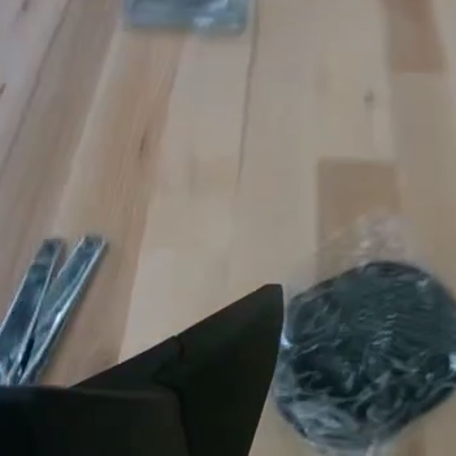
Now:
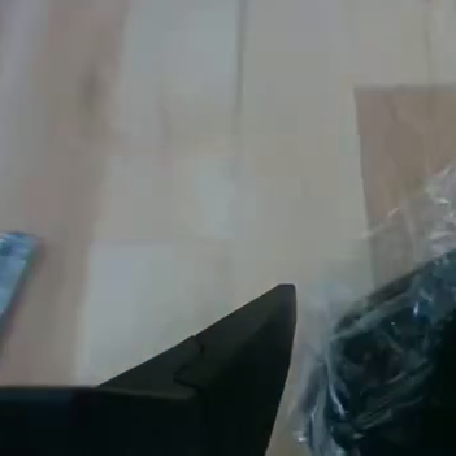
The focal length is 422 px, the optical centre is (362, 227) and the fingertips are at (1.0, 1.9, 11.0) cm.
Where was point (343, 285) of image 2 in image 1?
[297, 279]
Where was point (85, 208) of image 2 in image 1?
[137, 224]
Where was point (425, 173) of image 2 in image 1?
[355, 215]
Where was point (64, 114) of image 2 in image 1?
[126, 162]
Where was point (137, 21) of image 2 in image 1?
[177, 102]
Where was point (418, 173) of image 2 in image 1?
[351, 214]
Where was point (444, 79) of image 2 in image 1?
[376, 157]
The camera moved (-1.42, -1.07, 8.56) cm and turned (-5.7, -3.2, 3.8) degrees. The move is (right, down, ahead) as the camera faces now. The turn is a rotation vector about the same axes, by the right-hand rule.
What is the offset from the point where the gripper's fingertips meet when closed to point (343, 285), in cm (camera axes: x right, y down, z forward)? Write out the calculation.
Same point in image 1: (297, 279)
Lens distortion: small
Without the rotation = (297, 279) rotated by (5.7, 3.2, -3.8) degrees = (323, 240)
Parallax in y = 240 − 285 = -45 px
Pixels from centre = 240 − 227 = 13 px
Depth = (focal length × move down − pixels from centre × move ahead) / parallax = (422 × (-1.07) − 13 × 8.56) / (-45) = (-451.54 − 111.28) / (-45) = -562.82 / (-45) = 12.5 cm
Right of the camera = (x − centre x) × depth / focal length = (343 − 362) × 12.5 / 422 = -0.6 cm
Down from the camera = (y − centre y) × depth / focal length = (285 − 227) × 12.5 / 422 = 1.7 cm
Offset = (right, down, depth) − fingertips = (-0.6, 1.7, 12.5) − (1.0, 1.9, 11.0) = (-1.6, -0.2, 1.5) cm
Would closing now pinch that exact spot? no
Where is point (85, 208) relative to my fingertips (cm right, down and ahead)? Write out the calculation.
Same point in image 1: (137, 224)
Lens distortion: small
Without the rotation = (137, 224) rotated by (5.7, 3.2, -3.8) degrees = (165, 196)
Parallax in x = 165 − 85 = 80 px
Pixels from centre = 165 − 362 = -197 px
Depth = (focal length × move right − pixels from centre × move ahead) / parallax = (422 × (-1.42) − (-197) × 8.56) / 80 = (-599.24 − (-1686.32)) / 80 = 1087.08 / 80 = 13.6 cm
Right of the camera ≈ -9.1 cm
Down from the camera ≈ -0.6 cm
Offset = (right, down, depth) − fingertips = (-9.1, -0.6, 13.6) − (1.0, 1.9, 11.0) = (-10.1, -2.5, 2.6) cm
Would closing now pinch that exact spot? no
